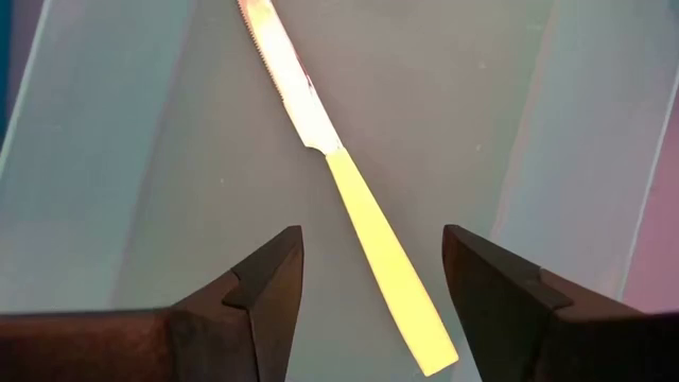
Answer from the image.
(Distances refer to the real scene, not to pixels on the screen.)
<question>So how far is point 648,133 from point 243,119?</question>
<answer>0.21 m</answer>
<question>How much distance separates the camera from point 372,41?</question>
<answer>0.17 m</answer>
<question>Is distance camera to point 40,47 smaller than 0.072 m? True or false?</question>
<answer>false</answer>
<question>Depth to point 655,144, please.</question>
<answer>0.18 m</answer>
<question>How far does point 243,119 lie from the point of view of this shot?</question>
<answer>0.16 m</answer>
